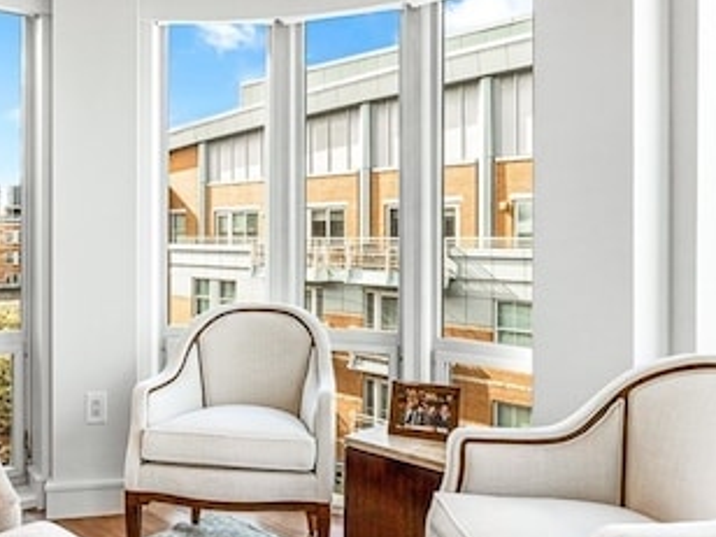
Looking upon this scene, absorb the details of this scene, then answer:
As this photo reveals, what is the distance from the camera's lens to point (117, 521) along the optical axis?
3.05 metres

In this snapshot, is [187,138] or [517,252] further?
[187,138]

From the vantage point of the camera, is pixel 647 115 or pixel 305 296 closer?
pixel 647 115

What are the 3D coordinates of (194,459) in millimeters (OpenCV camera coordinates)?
(-558, 641, 2498)

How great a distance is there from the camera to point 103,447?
10.4 feet

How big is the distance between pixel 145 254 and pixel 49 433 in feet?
2.89

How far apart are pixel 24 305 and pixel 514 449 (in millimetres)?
2256

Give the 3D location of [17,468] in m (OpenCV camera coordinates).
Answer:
(-1.52, 0.89, 3.23)

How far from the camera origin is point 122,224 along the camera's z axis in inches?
125

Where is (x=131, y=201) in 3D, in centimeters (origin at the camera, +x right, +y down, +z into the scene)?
(-99, -29, 317)

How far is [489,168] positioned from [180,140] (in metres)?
1.45

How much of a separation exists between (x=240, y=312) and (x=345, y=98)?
1099 mm

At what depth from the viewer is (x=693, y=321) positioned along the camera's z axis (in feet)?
7.31

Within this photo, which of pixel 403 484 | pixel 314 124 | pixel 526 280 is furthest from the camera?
pixel 314 124

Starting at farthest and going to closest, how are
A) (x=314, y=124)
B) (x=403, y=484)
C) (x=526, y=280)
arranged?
(x=314, y=124) → (x=526, y=280) → (x=403, y=484)

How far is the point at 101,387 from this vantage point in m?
3.15

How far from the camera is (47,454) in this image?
3.15 m

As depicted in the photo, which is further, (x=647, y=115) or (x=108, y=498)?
(x=108, y=498)

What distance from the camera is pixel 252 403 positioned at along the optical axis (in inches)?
117

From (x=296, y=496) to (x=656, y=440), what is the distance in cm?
112

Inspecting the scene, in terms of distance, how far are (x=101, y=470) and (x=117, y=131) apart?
147 centimetres

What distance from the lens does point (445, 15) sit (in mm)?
3186

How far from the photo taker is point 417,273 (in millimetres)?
3228
